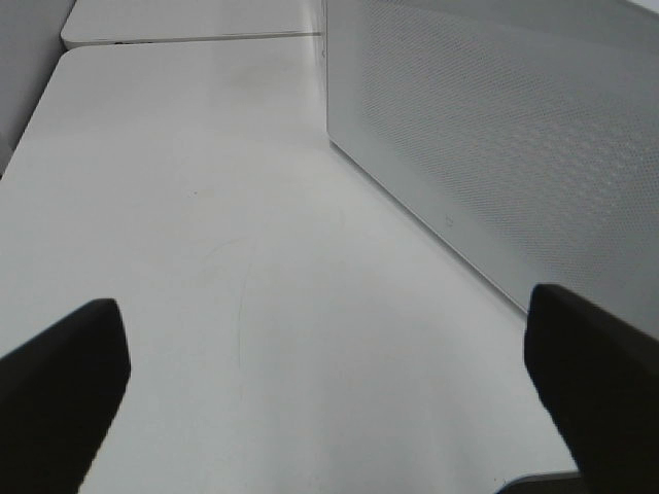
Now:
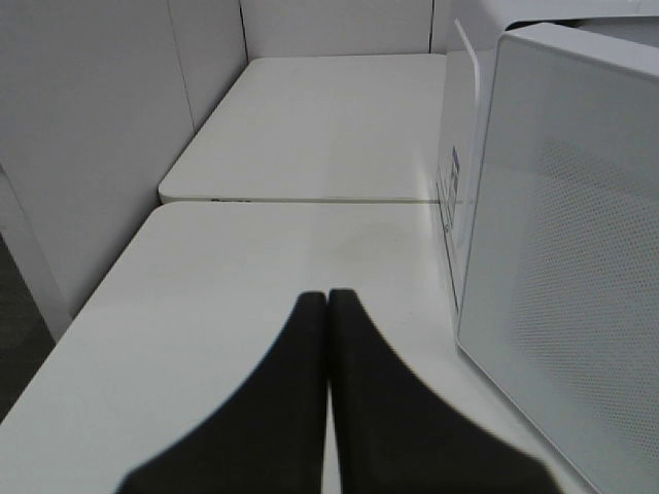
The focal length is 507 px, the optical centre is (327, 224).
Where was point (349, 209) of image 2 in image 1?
[243, 44]
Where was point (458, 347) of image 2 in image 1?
[330, 141]
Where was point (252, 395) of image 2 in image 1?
on the gripper
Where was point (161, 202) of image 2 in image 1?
[66, 48]
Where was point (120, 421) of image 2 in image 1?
[77, 213]
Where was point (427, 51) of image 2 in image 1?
out of view
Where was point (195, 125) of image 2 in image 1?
out of view
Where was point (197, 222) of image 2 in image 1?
[105, 64]
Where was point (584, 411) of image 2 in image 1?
[400, 161]
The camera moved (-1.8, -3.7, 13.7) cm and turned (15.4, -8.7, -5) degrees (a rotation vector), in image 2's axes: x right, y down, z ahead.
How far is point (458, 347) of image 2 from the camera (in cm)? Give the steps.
In image 1: (330, 141)
Lens distortion: small
Without the rotation = (330, 141) rotated by (-15.4, 8.7, 5) degrees = (409, 282)
Shift in y = 282 − 347 = -65 px
Pixels from centre = 282 − 224 = 58 px
Depth = (focal length × move down − pixels from centre × move ahead) / shift = (507 × (-3.7) − 58 × 13.7) / (-65) = (-1875.9 − 794.6) / (-65) = -2670.5 / (-65) = 41.1 cm
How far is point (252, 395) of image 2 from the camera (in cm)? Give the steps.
In image 1: it moves with the camera, so can't triangulate
Depth ≈ 7.7 cm
